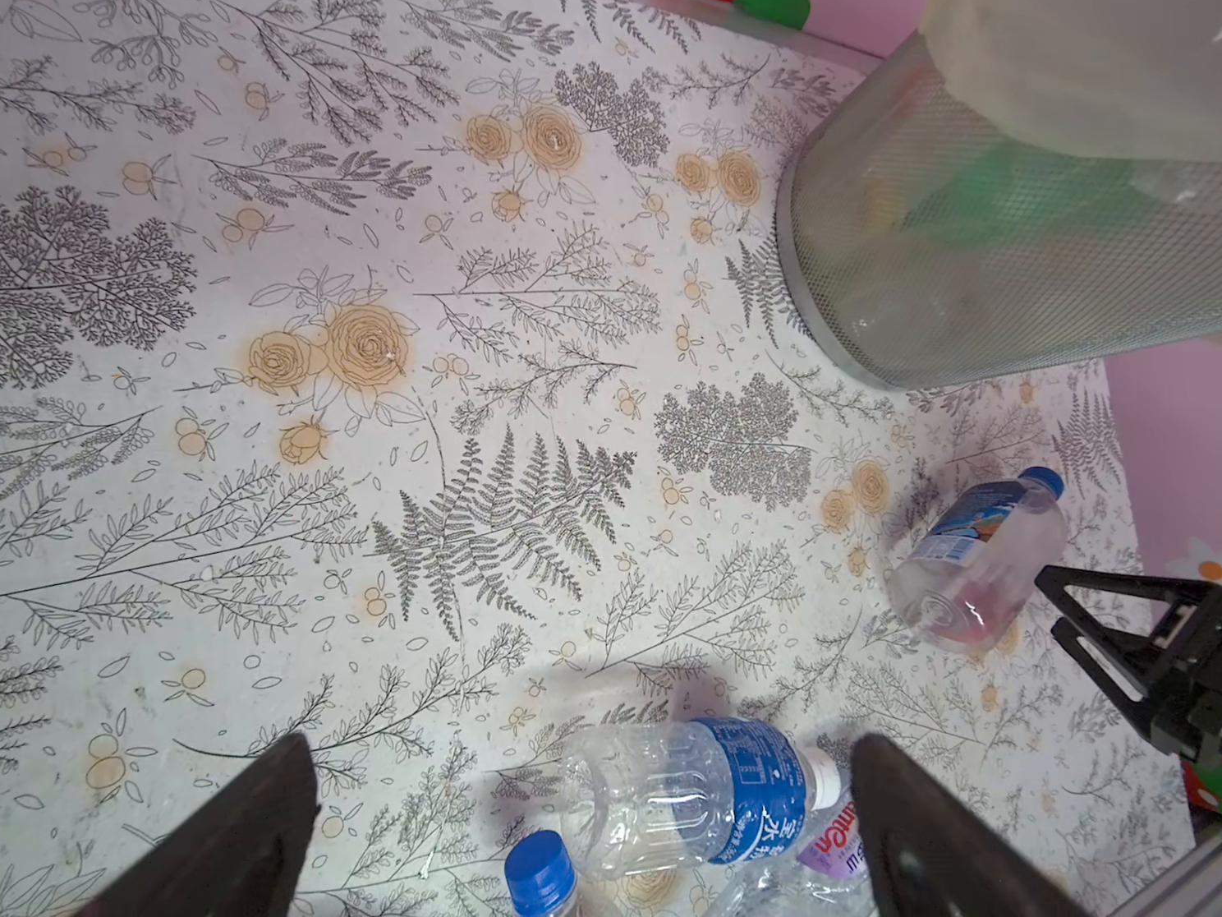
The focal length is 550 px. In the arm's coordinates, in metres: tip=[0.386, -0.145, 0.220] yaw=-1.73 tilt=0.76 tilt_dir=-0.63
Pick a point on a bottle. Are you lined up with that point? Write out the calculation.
Bottle: at (964, 582)
Spot straight below the gripper: (431, 624)
Error right in the image ≈ 0.341 m
Error up in the image ≈ 0.014 m
Image right, in the arm's axes = (cos(yaw), sin(yaw)) = (cos(-1.73), sin(-1.73)) = (-0.159, -0.987)
Image up, in the arm's axes = (-sin(yaw), cos(yaw)) = (0.987, -0.159)
Move = error right * image right + error up * image up = 0.341 * (-0.159, -0.987) + 0.014 * (0.987, -0.159) = (-0.040, -0.339) m
New position = tip + move = (0.386, -0.145) + (-0.040, -0.339) = (0.346, -0.484) m
Distance to move = sqrt((-0.040)^2 + (-0.339)^2) = 0.341 m
Lined up (within 0.02 m)? 0.341 >= 0.02, so no
